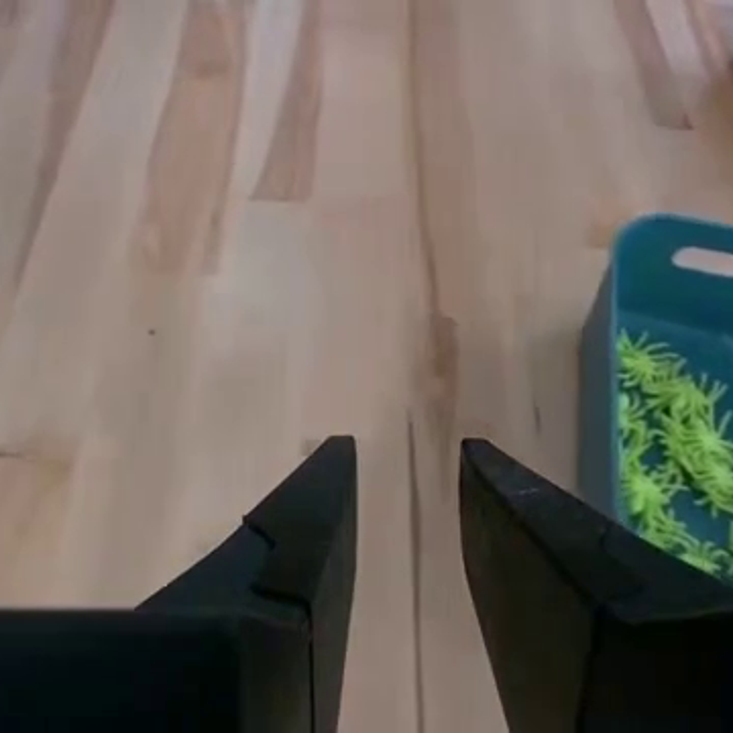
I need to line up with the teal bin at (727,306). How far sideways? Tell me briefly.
Looks like 6.0 in right.
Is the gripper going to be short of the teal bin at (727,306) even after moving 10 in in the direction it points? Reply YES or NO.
NO
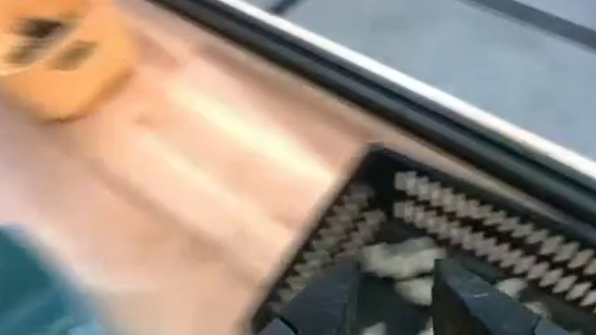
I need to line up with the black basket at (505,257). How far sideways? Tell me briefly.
Looks like 2.5 in right.
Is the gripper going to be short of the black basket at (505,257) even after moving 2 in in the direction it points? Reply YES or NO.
YES
